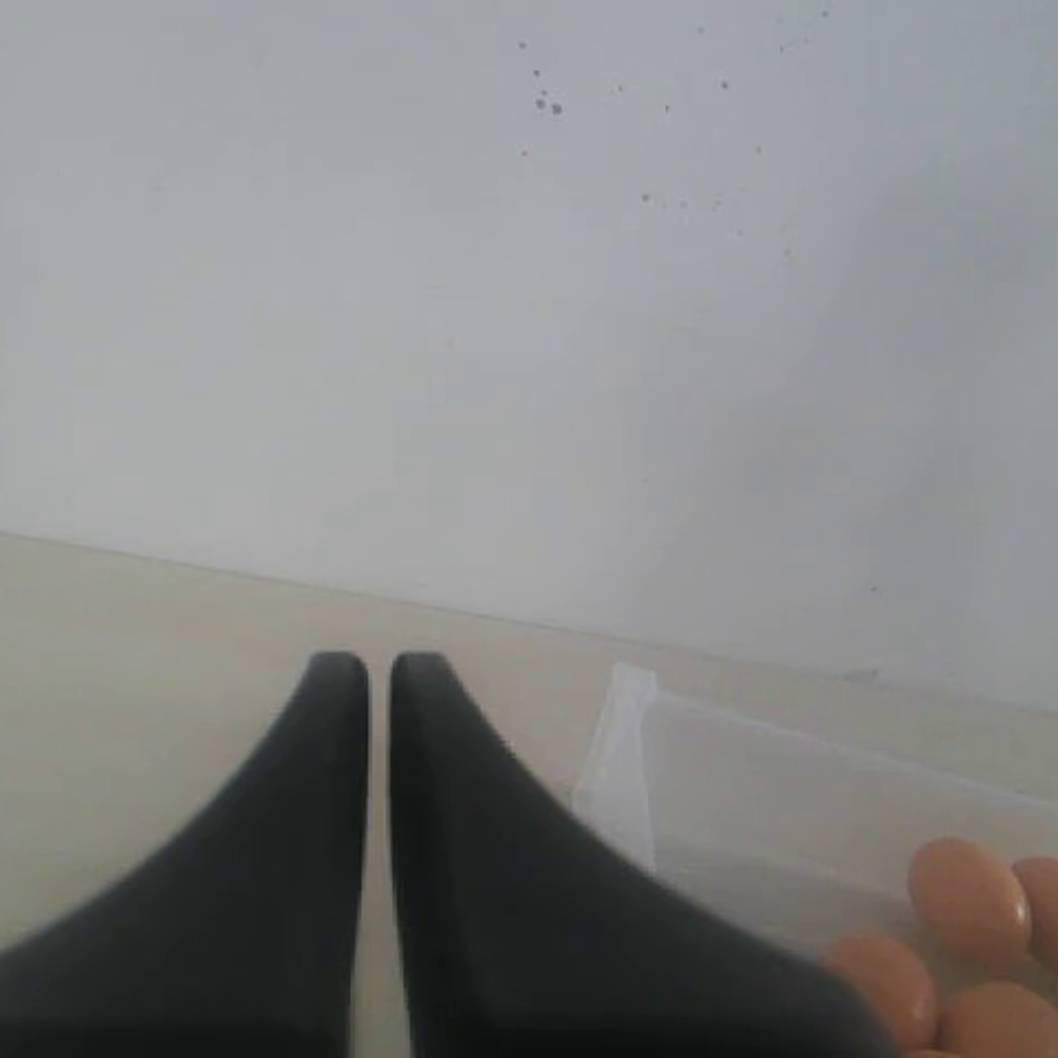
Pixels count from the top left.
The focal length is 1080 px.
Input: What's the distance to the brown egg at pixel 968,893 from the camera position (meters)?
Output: 0.391 meters
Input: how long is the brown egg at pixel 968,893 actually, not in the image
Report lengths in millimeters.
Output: 58 millimeters
